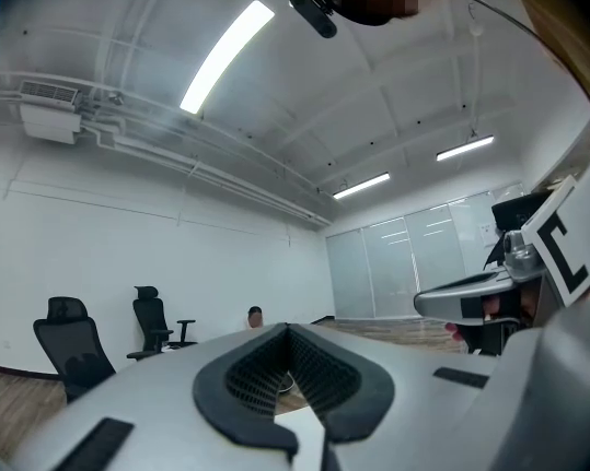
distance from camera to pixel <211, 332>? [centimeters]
194 cm
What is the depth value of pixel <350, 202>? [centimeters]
441 cm
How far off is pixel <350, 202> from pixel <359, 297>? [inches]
100 in
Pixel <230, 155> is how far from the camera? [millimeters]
2449 mm
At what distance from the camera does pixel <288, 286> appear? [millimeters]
3359 mm
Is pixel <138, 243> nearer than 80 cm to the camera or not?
No
